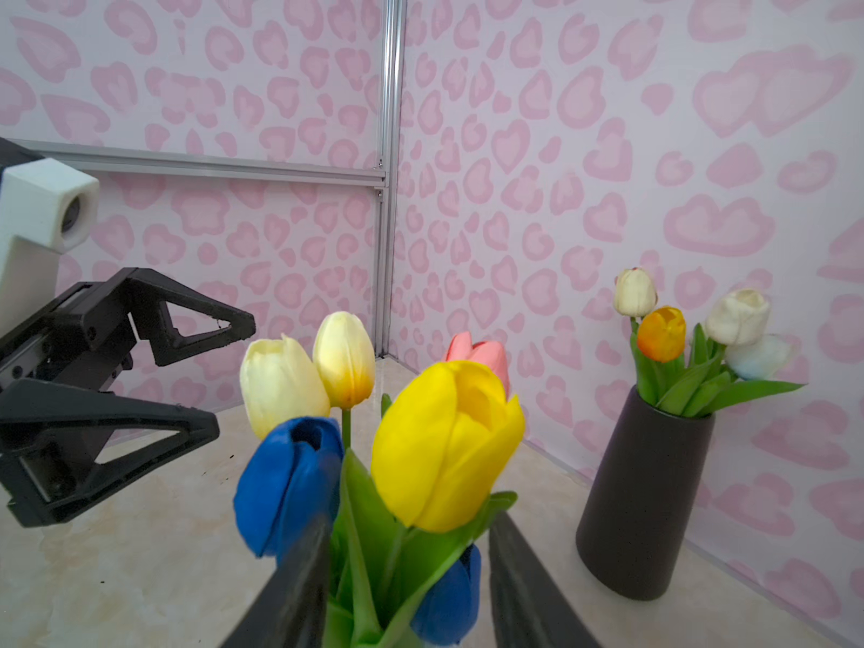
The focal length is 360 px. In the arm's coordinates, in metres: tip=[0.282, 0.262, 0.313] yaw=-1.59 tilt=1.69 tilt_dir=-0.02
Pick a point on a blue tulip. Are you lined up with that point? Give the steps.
Blue tulip: at (292, 473)
Going straight down, the gripper lands at: (402, 533)
Error right in the image ≈ -0.031 m
Error up in the image ≈ 0.011 m
Image right, in the arm's axes = (cos(yaw), sin(yaw)) = (cos(-1.59), sin(-1.59)) = (-0.019, -1.000)
Image up, in the arm's axes = (-sin(yaw), cos(yaw)) = (1.000, -0.019)
Move = error right × image right + error up × image up = -0.031 × (-0.019, -1.000) + 0.011 × (1.000, -0.019) = (0.012, 0.031) m
Target = tip + move = (0.282, 0.262) + (0.012, 0.031) = (0.294, 0.293) m
Length of the move = √(0.012² + 0.031²) = 0.033 m
Lined up (within 0.02 m)? 0.033 ≥ 0.02, so no
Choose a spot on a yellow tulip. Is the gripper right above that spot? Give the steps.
Yellow tulip: at (282, 385)
Going straight down, the gripper lands at: (402, 533)
Error right in the image ≈ -0.047 m
Error up in the image ≈ 0.054 m
Image right, in the arm's axes = (cos(yaw), sin(yaw)) = (cos(-1.59), sin(-1.59)) = (-0.019, -1.000)
Image up, in the arm's axes = (-sin(yaw), cos(yaw)) = (1.000, -0.019)
Move = error right × image right + error up × image up = -0.047 × (-0.019, -1.000) + 0.054 × (1.000, -0.019) = (0.055, 0.046) m
Target = tip + move = (0.282, 0.262) + (0.055, 0.046) = (0.337, 0.308) m
Length of the move = √(0.055² + 0.046²) = 0.072 m
Lined up (within 0.02 m)? 0.072 ≥ 0.02, so no
